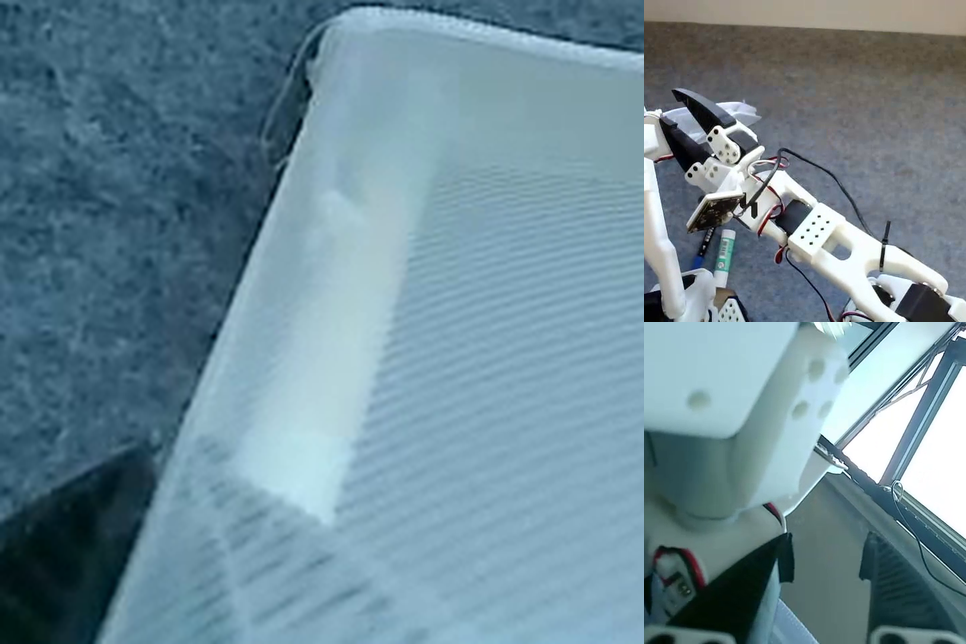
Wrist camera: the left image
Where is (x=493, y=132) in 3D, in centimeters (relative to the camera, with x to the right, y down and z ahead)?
(2.8, -3.2, 24.4)

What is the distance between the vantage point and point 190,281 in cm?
25.1

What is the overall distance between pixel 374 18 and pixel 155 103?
4.2cm

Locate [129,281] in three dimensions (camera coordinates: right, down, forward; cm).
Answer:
(-3.4, -0.7, 24.9)

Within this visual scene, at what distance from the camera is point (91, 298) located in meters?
0.25

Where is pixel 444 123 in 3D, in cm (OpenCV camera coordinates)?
(2.1, -3.4, 24.4)

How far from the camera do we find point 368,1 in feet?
0.84

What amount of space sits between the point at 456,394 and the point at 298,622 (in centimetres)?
11.8

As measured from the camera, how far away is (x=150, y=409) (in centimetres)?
24.9

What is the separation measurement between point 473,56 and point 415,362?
0.06 meters

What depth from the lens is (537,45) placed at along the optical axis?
259mm

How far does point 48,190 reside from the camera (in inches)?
9.77

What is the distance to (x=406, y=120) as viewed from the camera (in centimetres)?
24.5

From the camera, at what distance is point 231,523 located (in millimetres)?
126

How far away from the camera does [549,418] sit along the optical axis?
225mm
